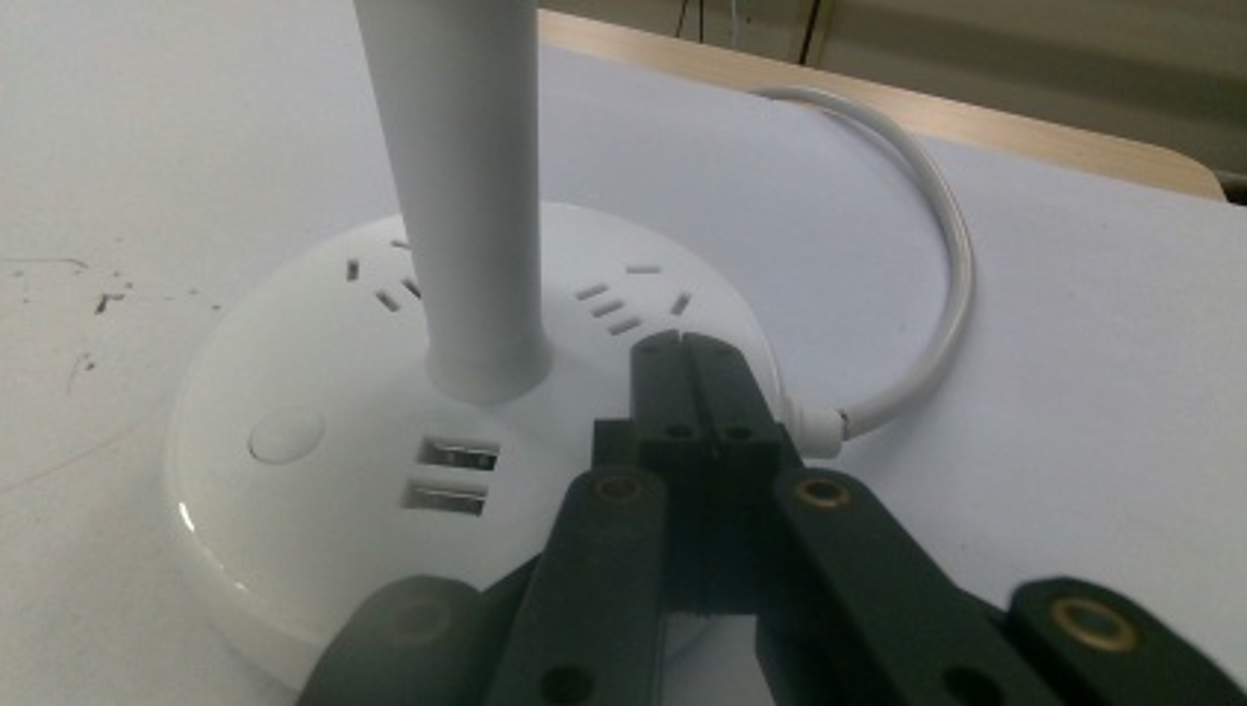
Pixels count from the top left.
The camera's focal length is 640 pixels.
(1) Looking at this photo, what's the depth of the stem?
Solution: Roughly 9 centimeters.
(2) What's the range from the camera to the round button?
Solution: Roughly 11 centimeters.
